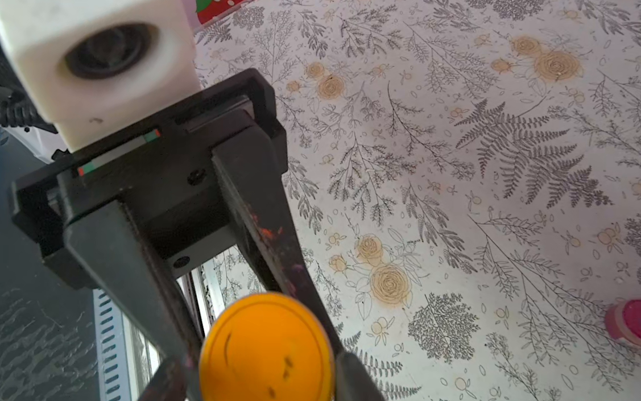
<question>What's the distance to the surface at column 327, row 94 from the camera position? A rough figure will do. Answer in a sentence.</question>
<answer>Relative to the camera, the surface at column 327, row 94 sits at a depth of 54 cm.</answer>
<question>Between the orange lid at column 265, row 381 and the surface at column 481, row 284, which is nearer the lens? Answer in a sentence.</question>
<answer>Between the orange lid at column 265, row 381 and the surface at column 481, row 284, the nearer to the camera turns out to be the orange lid at column 265, row 381.</answer>
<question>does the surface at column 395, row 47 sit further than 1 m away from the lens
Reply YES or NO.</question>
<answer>NO</answer>
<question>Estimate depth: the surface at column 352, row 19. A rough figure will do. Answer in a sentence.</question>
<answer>The z-distance from the camera to the surface at column 352, row 19 is 58 cm.</answer>
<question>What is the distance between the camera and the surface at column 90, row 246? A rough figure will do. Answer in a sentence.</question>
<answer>The distance from the camera to the surface at column 90, row 246 is 10 cm.</answer>
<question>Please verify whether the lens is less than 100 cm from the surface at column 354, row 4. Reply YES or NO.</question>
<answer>YES</answer>
